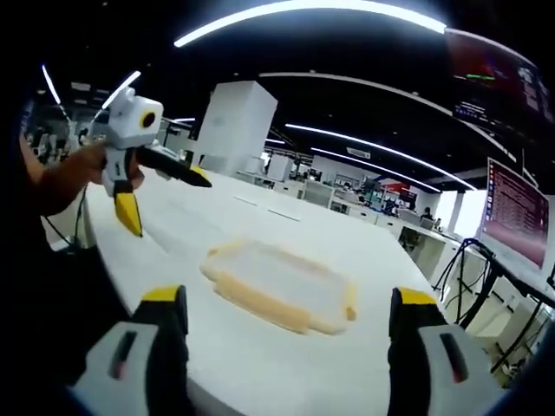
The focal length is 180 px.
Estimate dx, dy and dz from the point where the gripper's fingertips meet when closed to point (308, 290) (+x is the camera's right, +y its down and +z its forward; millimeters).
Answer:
(20, 60, 116)

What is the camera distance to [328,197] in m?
2.456

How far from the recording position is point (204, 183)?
27.0 centimetres

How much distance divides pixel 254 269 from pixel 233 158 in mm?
3166

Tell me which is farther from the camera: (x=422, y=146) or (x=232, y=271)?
(x=422, y=146)

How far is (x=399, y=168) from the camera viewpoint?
471.9 centimetres

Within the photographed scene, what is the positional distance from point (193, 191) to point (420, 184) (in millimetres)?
6062

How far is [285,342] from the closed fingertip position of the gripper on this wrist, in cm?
7.5

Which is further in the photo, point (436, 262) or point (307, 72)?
point (307, 72)

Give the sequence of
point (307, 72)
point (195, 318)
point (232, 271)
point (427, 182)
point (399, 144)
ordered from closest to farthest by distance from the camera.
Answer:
point (195, 318) → point (232, 271) → point (307, 72) → point (399, 144) → point (427, 182)

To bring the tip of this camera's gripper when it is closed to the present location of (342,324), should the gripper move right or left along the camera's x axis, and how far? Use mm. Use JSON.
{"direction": "right", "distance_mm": 56}

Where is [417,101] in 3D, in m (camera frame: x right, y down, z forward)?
(2.120, -1.763, 1.993)

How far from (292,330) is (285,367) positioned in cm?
5.0

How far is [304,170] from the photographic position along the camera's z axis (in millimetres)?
5151

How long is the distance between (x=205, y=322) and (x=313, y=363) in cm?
10.8

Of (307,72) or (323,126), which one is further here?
(323,126)

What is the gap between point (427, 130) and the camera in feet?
8.466

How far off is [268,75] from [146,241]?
3521mm

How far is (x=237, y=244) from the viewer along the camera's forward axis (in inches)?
12.85

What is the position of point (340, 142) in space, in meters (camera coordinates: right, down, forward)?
(1.513, -1.913, 4.746)

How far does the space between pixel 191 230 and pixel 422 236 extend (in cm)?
350.3

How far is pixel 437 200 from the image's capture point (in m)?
4.414

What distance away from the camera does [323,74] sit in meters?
2.254

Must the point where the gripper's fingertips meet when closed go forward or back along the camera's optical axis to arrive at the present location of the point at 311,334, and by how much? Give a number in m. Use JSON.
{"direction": "forward", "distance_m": 0.033}

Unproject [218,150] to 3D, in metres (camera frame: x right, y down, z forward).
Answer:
(-1.260, -1.126, 3.130)

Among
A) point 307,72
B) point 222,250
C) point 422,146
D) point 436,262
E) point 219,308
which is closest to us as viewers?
point 219,308

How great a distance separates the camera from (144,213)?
0.314 metres
